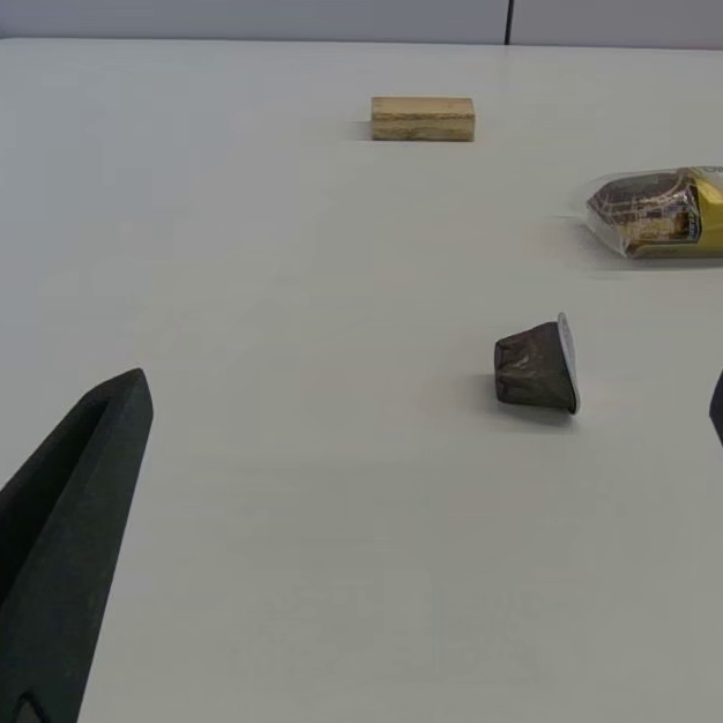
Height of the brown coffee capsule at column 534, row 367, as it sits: 0.9 in
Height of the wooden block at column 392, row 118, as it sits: 0.7 in
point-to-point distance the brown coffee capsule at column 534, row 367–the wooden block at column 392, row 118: 9.2 in
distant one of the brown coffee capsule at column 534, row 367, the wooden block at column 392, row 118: the wooden block
